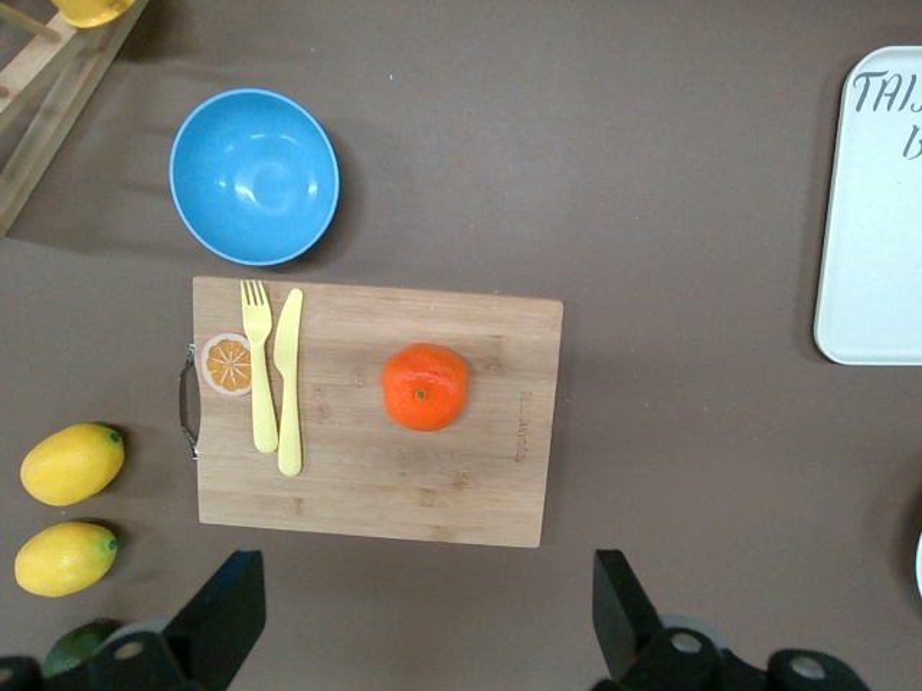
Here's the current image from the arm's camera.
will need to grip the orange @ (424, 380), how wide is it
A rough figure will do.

~3 inches

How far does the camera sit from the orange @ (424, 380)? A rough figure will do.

~17 inches

